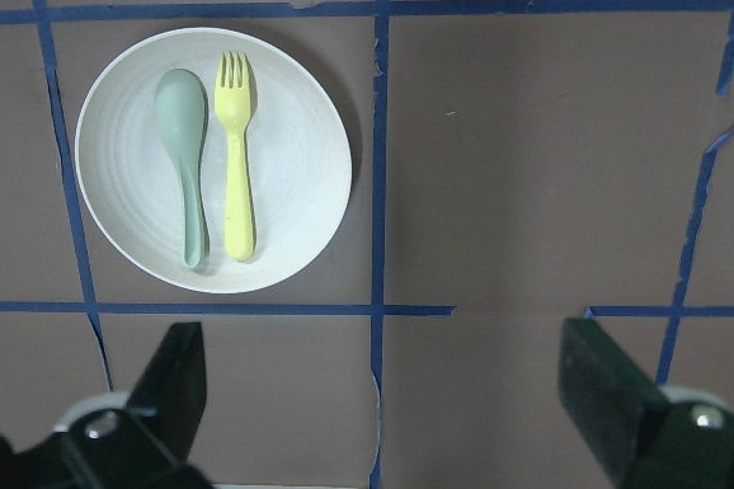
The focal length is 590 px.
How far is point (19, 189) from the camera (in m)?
0.463
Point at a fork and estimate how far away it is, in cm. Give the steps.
Position in the image: (233, 84)
Endpoints: (231, 52), (237, 259)
Size in the image = sqrt((237 - 231)**2 + (259 - 52)**2) = 207 px
Actual size ~ 15.6 cm
Distance = focal length * actual size / size in the image = 590 * 15.6 / 207 = 44.5 cm
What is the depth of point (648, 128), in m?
0.424
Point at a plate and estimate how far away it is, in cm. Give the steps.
Position in the image: (297, 146)
Endpoints: (76, 160), (349, 160)
Size in the image = 349 - 76 = 273 px
Actual size ~ 19.6 cm
Distance = focal length * actual size / size in the image = 590 * 19.6 / 273 = 42.4 cm
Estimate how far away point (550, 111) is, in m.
0.423
